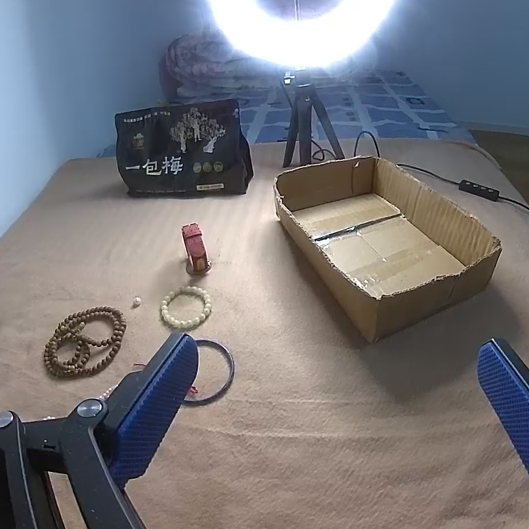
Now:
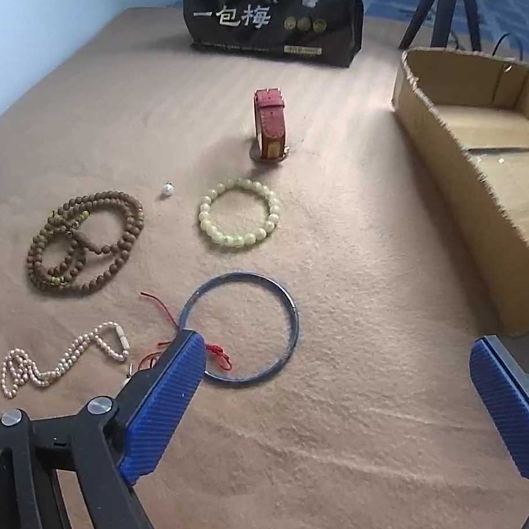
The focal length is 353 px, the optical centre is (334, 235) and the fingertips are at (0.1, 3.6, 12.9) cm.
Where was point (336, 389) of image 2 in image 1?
[263, 393]
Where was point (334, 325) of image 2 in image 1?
[255, 359]
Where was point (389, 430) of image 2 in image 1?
[300, 411]
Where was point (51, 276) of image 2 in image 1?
[68, 366]
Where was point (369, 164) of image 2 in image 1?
[265, 261]
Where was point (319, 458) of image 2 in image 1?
[260, 435]
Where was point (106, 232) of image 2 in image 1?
[99, 333]
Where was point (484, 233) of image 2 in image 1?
[334, 284]
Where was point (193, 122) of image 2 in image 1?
[142, 256]
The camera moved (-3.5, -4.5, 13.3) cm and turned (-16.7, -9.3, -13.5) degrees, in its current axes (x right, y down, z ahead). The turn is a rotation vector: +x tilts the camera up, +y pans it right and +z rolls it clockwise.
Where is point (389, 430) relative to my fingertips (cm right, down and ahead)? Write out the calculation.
Same point in image 1: (300, 411)
Lens distortion: noticeable, but triangulation still works here
Corrected for the turn = (300, 411) rotated by (16.7, 9.3, 13.5) degrees = (333, 291)
Parallax in y = 291 - 430 = -139 px
Pixels from centre = 291 - 235 = 56 px
Depth = (focal length * move down - pixels from centre * move ahead) / parallax = (353 * (-4.5) - 56 * 13.3) / (-139) = (-1588.5 - 744.8) / (-139) = -2333.3 / (-139) = 16.8 cm
Right of the camera: about 3.0 cm
Down from the camera: about 10.6 cm
Offset = (right, down, depth) - fingertips = (3.0, 10.6, 16.8) - (0.1, 3.6, 12.9) = (2.9, 7.0, 3.9) cm
Would closing now pinch that exact spot? no
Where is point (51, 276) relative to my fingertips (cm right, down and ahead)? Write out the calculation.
Same point in image 1: (68, 366)
Lens distortion: too large to triangulate
Estimated depth: about 19.5 cm
Right of the camera: about -20.6 cm
Down from the camera: about 3.0 cm
Offset = (right, down, depth) - fingertips = (-20.6, 3.0, 19.5) - (0.1, 3.6, 12.9) = (-20.7, -0.6, 6.6) cm
Would closing now pinch that exact spot? no
